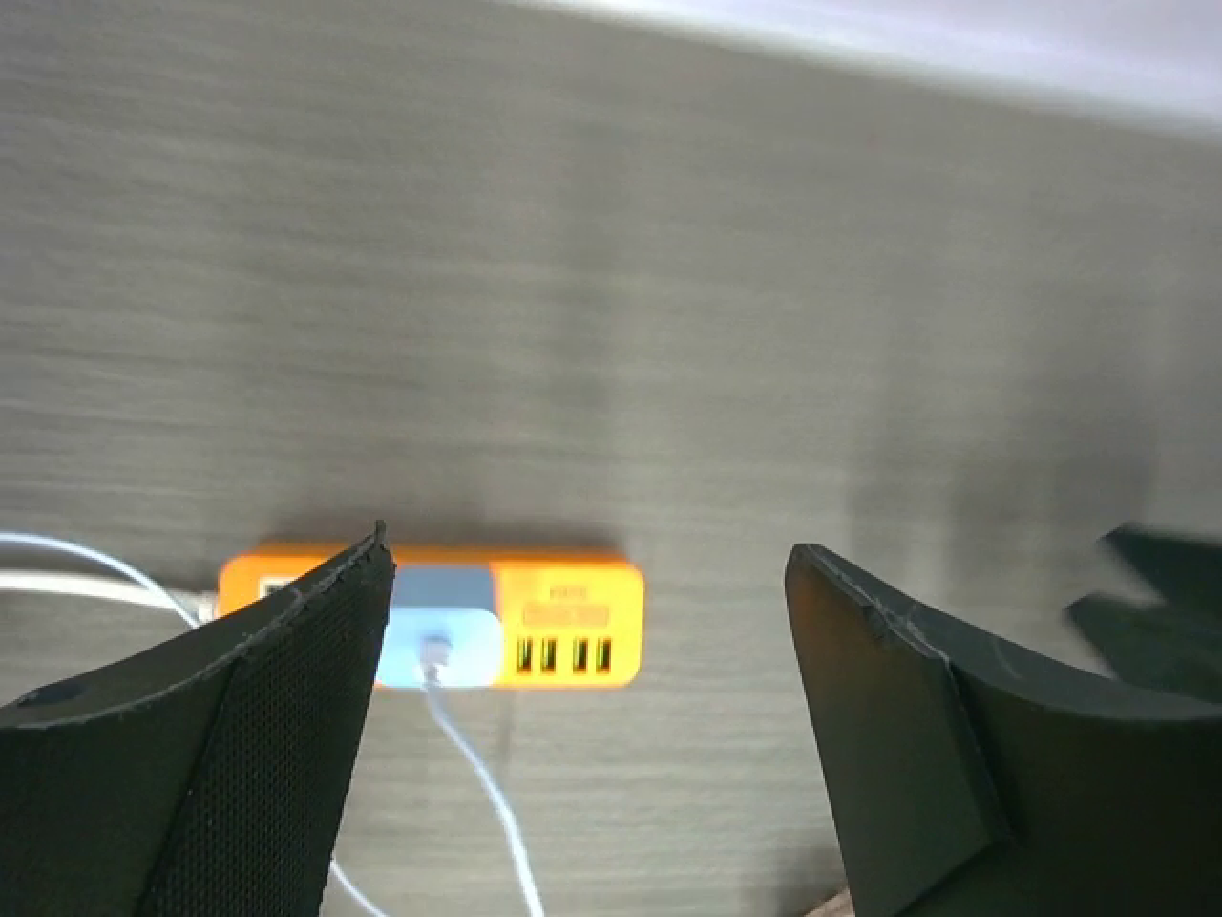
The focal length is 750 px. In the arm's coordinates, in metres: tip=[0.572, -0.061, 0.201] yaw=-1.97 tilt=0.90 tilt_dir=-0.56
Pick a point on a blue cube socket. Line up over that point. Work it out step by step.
Blue cube socket: at (440, 602)
Where the gripper would land: (521, 509)
Gap right in the picture ≈ -0.033 m
Gap up in the picture ≈ -0.027 m
Picture right, in the arm's axes = (cos(yaw), sin(yaw)) = (cos(-1.97), sin(-1.97)) = (-0.389, -0.921)
Picture up, in the arm's axes = (-sin(yaw), cos(yaw)) = (0.921, -0.389)
Move = gap right × picture right + gap up × picture up = -0.033 × (-0.389, -0.921) + (-0.027) × (0.921, -0.389) = (-0.012, 0.041) m
New position = tip + move = (0.572, -0.061) + (-0.012, 0.041) = (0.560, -0.020) m
Length of the move = √((-0.012)² + 0.041²) = 0.043 m
Already lined up (within 0.02 m)? 0.043 ≥ 0.02, so no
